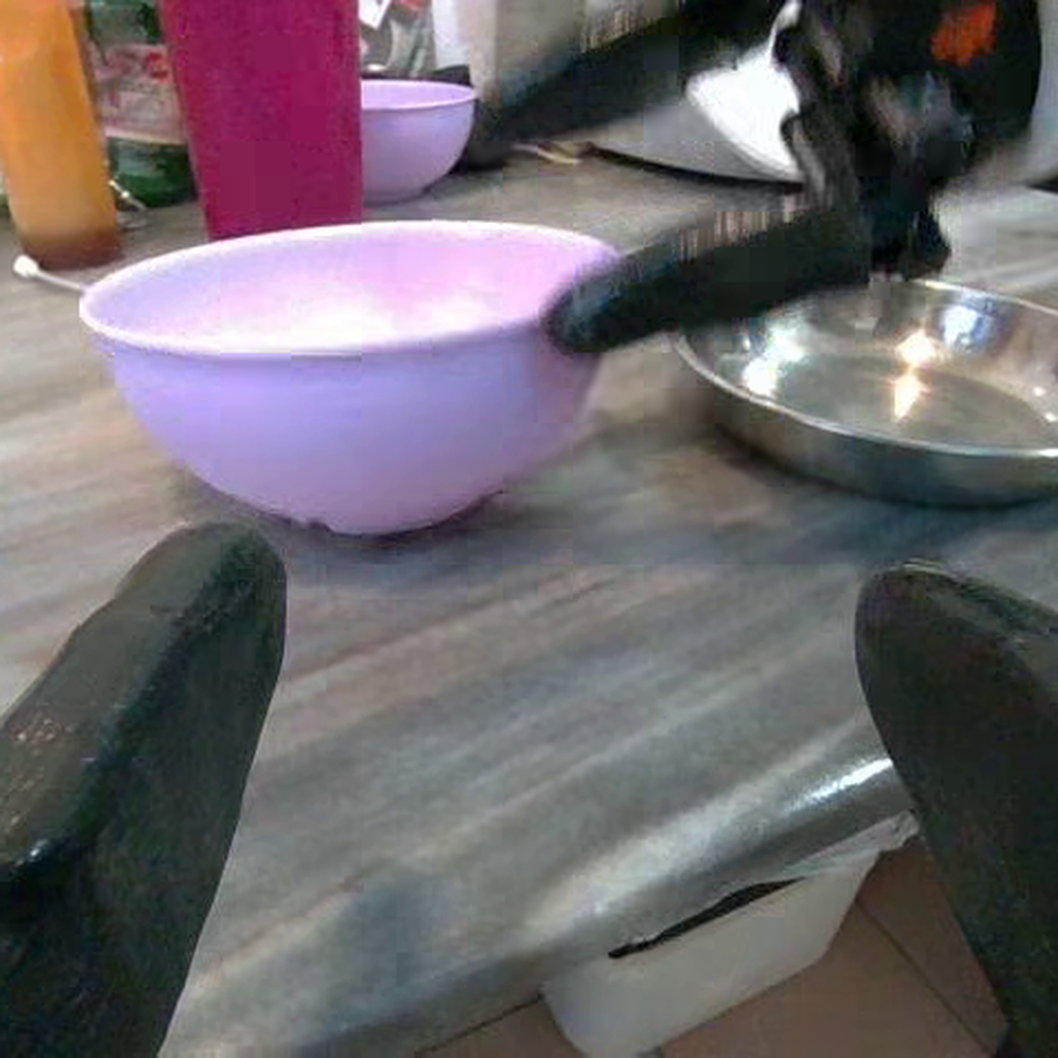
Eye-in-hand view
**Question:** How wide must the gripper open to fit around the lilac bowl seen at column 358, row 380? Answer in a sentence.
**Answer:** The span of the lilac bowl seen at column 358, row 380 from edge to edge is 11.1 cm.

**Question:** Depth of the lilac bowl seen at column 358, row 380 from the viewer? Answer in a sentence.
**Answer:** In this image, the depth of the lilac bowl seen at column 358, row 380 is roughly 18.0 cm.

